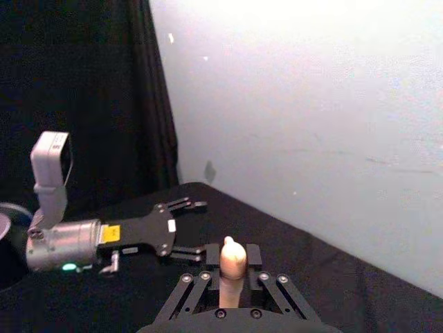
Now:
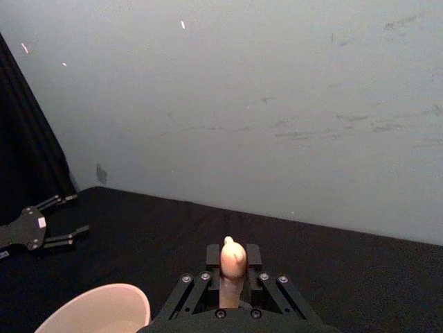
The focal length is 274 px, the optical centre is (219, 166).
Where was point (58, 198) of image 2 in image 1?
[187, 200]
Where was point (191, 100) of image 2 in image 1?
[351, 121]
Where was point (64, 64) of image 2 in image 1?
[205, 58]
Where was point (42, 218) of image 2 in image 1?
[172, 221]
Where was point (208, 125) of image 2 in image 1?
[366, 154]
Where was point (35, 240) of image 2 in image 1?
[164, 245]
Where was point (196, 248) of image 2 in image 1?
[323, 301]
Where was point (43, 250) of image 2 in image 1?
[170, 259]
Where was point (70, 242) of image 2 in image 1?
[198, 259]
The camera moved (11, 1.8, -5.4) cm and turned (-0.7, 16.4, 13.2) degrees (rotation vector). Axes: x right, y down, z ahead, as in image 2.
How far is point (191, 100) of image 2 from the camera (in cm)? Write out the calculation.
In image 1: (351, 121)
Lens distortion: small
Corrected for the turn = (351, 121) rotated by (0.7, -16.4, -13.2) degrees = (252, 103)
Shift in x = 252 - 191 = 61 px
Pixels from centre = 252 - 219 = 33 px
Depth = (focal length * move right - pixels from centre * move ahead) / shift = (274 * 11 - 33 * (-5.4)) / 61 = (3014 - (-178.2)) / 61 = 3192.2 / 61 = 52.3 cm
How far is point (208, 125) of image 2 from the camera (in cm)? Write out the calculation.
In image 1: (366, 154)
Lens distortion: small
Corrected for the turn = (366, 154) rotated by (0.7, -16.4, -13.2) degrees = (271, 130)
Shift in x = 271 - 208 = 63 px
Pixels from centre = 271 - 219 = 52 px
Depth = (focal length * move right - pixels from centre * move ahead) / shift = (274 * 11 - 52 * (-5.4)) / 63 = (3014 - (-280.8)) / 63 = 3294.8 / 63 = 52.3 cm
